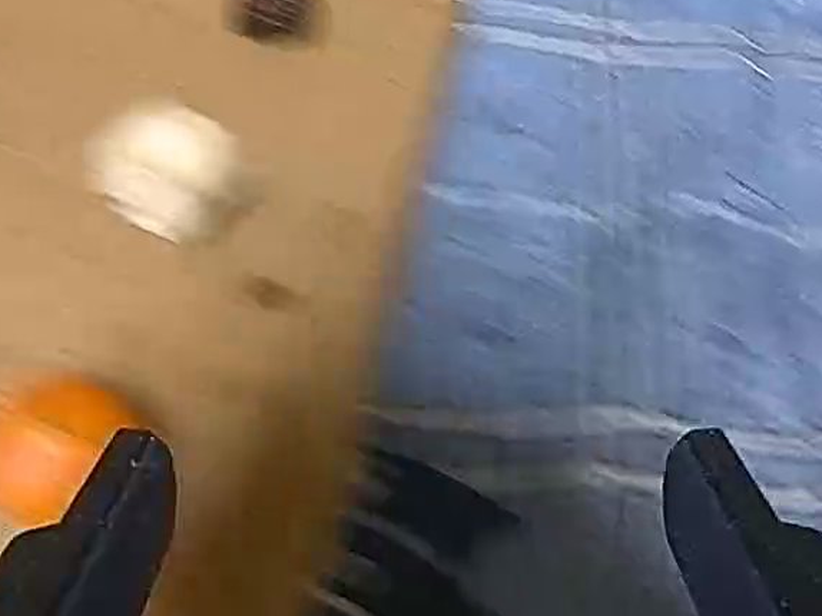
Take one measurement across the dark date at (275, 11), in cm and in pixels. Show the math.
Physical size ~ 2.9 cm
Endpoints: (229, 11), (320, 11)
Size in the image = 320 - 229 = 91 px
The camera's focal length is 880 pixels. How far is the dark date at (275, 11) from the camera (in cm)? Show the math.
Distance = focal length * physical size / size in the image = 880 * 2.9 / 91 = 28.0 cm
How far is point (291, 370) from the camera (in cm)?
20.9
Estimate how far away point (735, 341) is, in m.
0.23
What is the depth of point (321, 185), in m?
0.24
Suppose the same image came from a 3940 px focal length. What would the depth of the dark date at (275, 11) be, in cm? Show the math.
Distance = focal length * physical size / size in the image = 3940 * 2.9 / 91 = 125.6 cm
